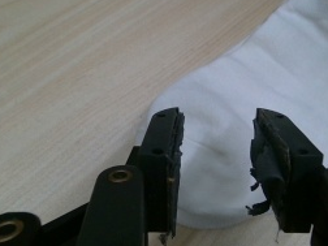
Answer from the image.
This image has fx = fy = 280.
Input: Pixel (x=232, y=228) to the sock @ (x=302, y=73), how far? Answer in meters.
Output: about 0.106m
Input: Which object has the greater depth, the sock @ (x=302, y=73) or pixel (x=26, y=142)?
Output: the sock @ (x=302, y=73)
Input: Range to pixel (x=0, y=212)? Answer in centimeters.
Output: about 12.5cm
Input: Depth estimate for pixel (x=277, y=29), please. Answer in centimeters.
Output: about 17.9cm
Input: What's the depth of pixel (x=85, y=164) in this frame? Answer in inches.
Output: about 5.4in
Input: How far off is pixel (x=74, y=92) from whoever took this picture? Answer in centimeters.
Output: about 15.4cm
